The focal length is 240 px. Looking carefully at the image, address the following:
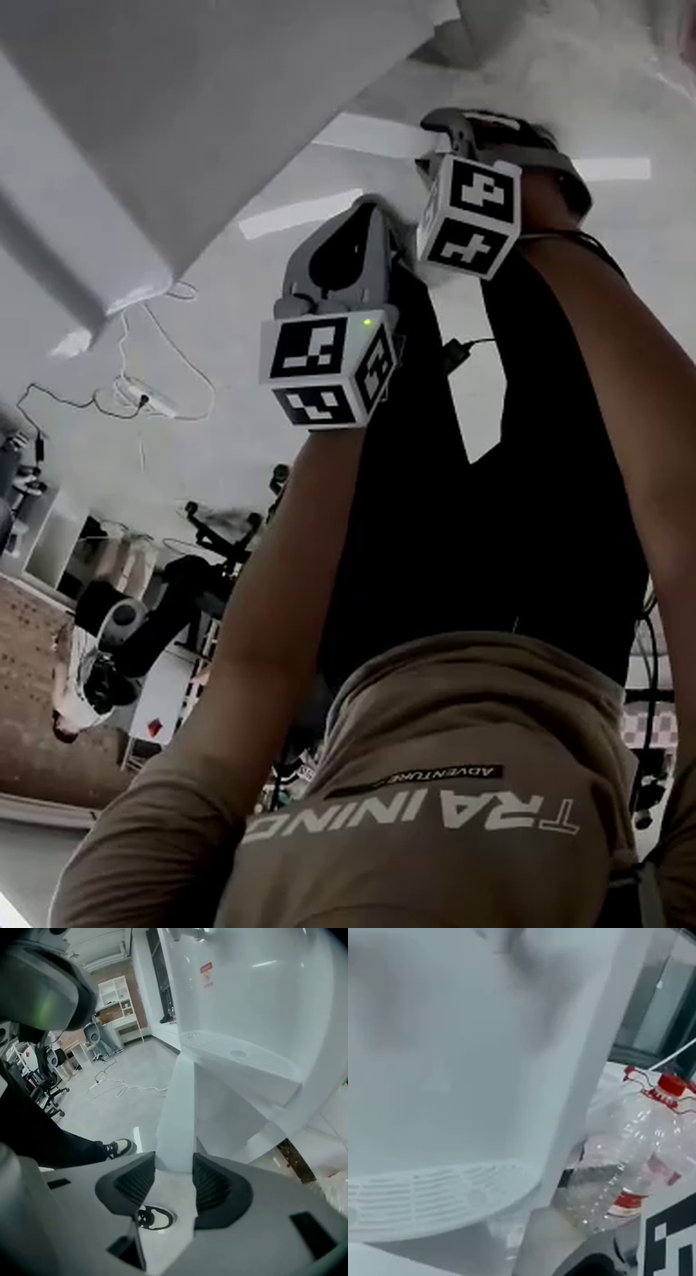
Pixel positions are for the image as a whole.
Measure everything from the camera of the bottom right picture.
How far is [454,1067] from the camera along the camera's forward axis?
0.577 feet

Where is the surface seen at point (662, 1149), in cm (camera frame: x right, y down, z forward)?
(33.5, 9.8, 50.5)

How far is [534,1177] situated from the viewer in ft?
0.77

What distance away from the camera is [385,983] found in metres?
0.14

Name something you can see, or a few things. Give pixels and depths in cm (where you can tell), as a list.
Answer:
- drip tray [411,1197]: 18.7 cm
- water dispenser [387,1032]

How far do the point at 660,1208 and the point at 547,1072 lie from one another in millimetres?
132

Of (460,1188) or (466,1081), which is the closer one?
(466,1081)

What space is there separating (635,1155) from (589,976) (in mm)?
497

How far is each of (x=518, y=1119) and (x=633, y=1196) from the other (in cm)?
45.9

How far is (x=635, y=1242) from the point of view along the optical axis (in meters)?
0.12

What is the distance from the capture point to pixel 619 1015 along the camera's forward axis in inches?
6.58

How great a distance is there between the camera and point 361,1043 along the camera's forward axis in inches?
5.86

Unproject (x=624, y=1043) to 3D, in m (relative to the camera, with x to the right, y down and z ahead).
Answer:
(0.538, -0.337, 1.259)

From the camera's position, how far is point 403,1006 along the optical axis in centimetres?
14.7

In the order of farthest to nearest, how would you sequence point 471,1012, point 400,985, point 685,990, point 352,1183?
point 685,990
point 352,1183
point 471,1012
point 400,985

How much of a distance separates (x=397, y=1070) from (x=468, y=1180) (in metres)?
0.11

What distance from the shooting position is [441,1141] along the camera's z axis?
0.662ft

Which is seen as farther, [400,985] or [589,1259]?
[589,1259]
